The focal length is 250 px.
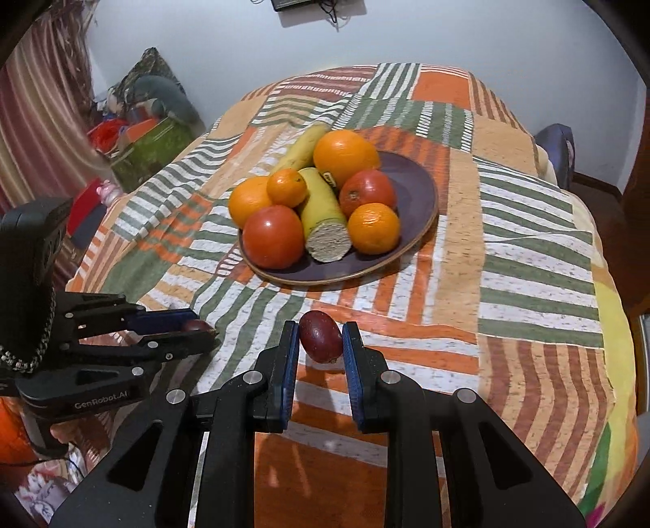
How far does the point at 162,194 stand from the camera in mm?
360

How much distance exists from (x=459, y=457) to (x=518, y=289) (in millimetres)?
151

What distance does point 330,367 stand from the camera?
140 mm

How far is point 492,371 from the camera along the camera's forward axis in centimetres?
10.7

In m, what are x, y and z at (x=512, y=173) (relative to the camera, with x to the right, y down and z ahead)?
(0.225, -0.111, 0.210)

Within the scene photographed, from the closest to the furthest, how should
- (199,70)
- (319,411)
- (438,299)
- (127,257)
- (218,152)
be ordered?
1. (319,411)
2. (438,299)
3. (127,257)
4. (218,152)
5. (199,70)

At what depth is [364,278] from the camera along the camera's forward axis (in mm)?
176

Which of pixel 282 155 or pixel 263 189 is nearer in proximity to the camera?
pixel 263 189

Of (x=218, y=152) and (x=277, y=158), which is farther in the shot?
(x=218, y=152)

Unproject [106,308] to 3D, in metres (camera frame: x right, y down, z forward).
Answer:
(-0.157, 0.029, 0.136)

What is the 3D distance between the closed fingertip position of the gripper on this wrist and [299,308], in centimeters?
5.1

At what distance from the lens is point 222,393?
2.71 inches

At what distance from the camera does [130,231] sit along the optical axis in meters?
0.323

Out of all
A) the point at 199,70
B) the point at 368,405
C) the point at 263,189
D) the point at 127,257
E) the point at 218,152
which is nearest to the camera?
the point at 368,405

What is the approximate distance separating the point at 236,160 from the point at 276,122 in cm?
11.4

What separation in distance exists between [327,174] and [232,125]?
0.378 m

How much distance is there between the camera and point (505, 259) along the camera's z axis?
150 millimetres

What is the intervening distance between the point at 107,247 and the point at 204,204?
198mm

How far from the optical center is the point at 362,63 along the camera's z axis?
35.31 inches

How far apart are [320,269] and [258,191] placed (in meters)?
0.092

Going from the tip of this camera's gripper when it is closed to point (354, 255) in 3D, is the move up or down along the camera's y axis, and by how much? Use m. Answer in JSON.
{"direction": "up", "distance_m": 0.047}

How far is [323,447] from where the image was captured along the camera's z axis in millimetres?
110

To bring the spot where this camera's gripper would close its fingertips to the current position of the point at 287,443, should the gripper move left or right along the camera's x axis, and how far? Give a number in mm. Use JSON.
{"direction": "left", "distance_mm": 18}

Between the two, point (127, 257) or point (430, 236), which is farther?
point (127, 257)

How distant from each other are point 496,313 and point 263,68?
1.455 m

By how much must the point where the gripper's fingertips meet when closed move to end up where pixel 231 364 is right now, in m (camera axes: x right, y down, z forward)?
(-0.061, 0.029, 0.030)

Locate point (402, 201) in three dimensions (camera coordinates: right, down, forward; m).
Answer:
(0.077, -0.061, 0.213)
